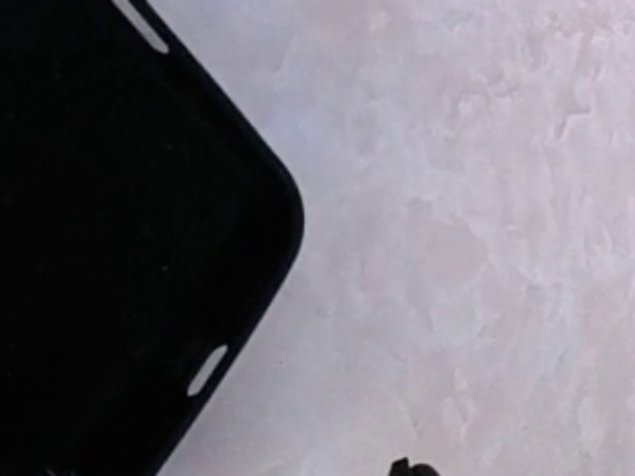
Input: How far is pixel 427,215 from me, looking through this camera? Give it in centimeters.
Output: It's roughly 18 cm from the lens.
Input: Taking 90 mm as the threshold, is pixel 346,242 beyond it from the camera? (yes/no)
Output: Yes.
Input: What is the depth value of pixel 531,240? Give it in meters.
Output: Around 0.21 m.
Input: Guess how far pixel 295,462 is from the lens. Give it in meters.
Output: I'd estimate 0.15 m.
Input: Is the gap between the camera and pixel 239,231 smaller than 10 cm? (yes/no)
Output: No.
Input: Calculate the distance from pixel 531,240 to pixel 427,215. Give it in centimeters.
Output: ~5 cm
